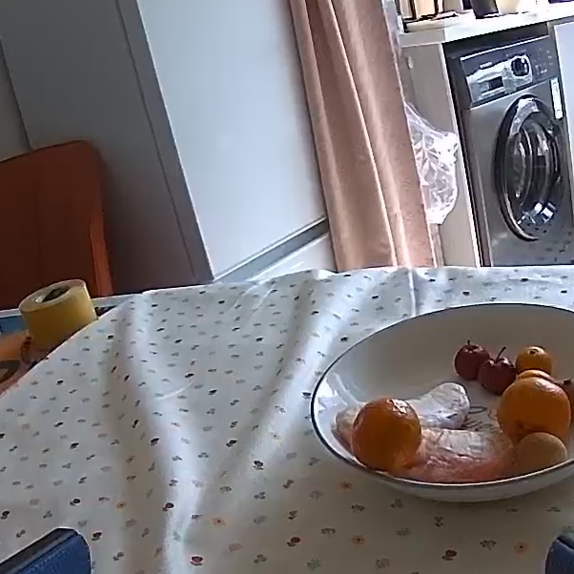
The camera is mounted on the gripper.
(1) Hey, can you tell me whether the yellow tape roll at (57, 310) is closer to the camera or farther from it than the smaller orange fruit at (386, 430)?
Solution: Farther
(2) So in this shot, is the white plate at (407, 358) right or left of the yellow tape roll at (57, 310)?
Solution: Right
(3) vertically in the picture, does the yellow tape roll at (57, 310) go down or up to reach the smaller orange fruit at (386, 430)?
Solution: Down
(4) So to get the yellow tape roll at (57, 310) to the white plate at (407, 358), are we moving it closer to the camera or farther from the camera?
Solution: Closer
